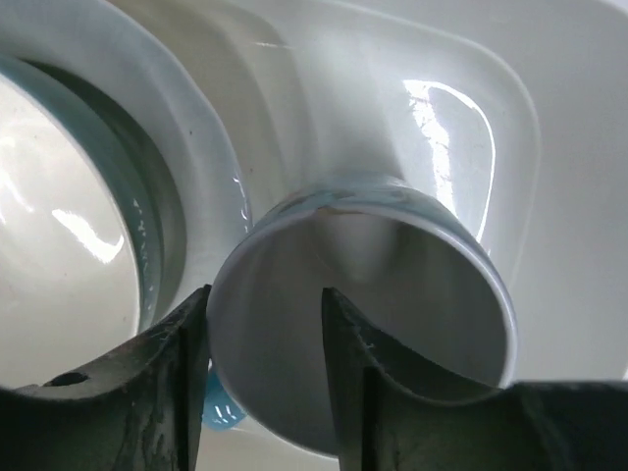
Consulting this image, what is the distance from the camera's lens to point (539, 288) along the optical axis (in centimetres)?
18.4

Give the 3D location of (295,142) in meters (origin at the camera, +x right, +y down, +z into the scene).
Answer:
(-0.009, -0.044, 0.202)

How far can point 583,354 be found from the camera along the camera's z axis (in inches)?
6.38

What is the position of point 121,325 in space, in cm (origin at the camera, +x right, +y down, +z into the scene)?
(-10.4, 4.8, 22.0)

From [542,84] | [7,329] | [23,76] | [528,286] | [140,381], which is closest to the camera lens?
[140,381]

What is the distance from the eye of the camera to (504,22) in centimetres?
16.0

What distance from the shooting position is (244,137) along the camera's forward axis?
0.664 feet

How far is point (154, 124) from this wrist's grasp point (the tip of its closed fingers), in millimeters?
86

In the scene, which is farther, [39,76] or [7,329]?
[7,329]

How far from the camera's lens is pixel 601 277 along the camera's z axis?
156 millimetres

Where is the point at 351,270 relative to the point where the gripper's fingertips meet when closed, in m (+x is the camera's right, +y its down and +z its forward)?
(0.033, -0.006, 0.044)

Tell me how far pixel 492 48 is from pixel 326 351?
5.18 inches

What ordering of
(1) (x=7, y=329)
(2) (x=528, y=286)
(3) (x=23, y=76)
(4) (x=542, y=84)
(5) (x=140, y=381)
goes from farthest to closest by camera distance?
(1) (x=7, y=329)
(2) (x=528, y=286)
(4) (x=542, y=84)
(3) (x=23, y=76)
(5) (x=140, y=381)

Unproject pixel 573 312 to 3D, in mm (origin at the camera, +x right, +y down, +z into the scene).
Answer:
(98, 29, 168)

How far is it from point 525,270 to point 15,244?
0.25 meters

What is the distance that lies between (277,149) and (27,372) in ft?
0.58

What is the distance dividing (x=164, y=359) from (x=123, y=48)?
0.429 ft

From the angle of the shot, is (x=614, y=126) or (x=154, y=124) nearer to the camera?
(x=614, y=126)

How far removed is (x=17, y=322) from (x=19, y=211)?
6.0cm

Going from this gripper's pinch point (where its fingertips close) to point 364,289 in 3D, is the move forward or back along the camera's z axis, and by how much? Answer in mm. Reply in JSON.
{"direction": "forward", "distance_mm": 40}

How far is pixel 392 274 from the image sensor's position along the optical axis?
18.4 cm

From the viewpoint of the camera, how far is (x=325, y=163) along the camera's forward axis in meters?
0.20

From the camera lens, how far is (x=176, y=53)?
0.19 metres

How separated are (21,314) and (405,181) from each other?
0.21m

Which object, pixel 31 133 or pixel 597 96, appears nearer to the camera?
pixel 597 96

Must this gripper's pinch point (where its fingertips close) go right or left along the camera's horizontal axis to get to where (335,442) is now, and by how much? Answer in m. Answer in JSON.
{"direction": "right", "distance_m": 0.023}

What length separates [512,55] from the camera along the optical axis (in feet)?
0.55
